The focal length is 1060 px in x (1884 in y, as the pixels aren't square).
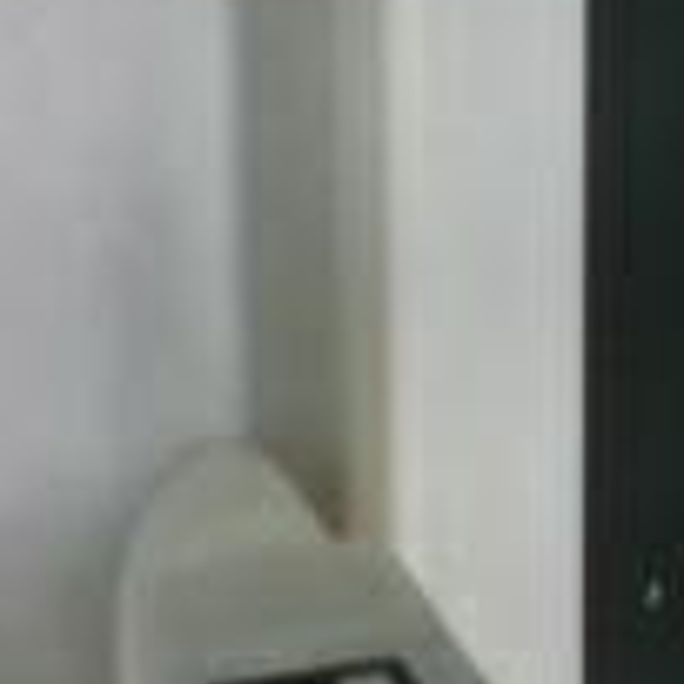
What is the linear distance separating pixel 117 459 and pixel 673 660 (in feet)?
0.321

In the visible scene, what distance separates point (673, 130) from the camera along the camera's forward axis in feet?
0.585

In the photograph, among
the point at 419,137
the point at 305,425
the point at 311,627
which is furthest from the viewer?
the point at 305,425

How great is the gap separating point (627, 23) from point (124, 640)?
96 mm

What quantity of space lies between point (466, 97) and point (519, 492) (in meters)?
0.031

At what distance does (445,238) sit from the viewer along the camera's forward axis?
139 mm

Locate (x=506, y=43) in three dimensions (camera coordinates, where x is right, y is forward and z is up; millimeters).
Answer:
(21, 139, 22)

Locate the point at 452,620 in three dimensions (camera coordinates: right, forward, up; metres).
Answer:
(0.015, 0.144, -0.021)

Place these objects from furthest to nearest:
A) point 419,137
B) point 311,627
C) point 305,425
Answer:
point 305,425 → point 419,137 → point 311,627

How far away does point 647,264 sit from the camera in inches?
7.05

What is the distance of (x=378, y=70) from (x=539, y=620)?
48 mm

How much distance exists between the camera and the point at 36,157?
0.150 m

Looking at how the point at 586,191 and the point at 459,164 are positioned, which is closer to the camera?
the point at 459,164

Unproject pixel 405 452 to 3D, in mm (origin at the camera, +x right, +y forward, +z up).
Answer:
(8, 140, -8)

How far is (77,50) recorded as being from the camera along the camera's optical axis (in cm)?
15.1

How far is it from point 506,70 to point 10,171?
0.069m

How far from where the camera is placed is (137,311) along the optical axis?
156mm

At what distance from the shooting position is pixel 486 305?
14.1 cm

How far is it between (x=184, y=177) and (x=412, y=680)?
6.8 centimetres

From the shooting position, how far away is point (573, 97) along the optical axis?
0.468ft

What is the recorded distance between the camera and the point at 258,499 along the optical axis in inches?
6.00

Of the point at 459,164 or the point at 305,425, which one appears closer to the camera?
the point at 459,164

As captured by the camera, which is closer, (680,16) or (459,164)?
(459,164)
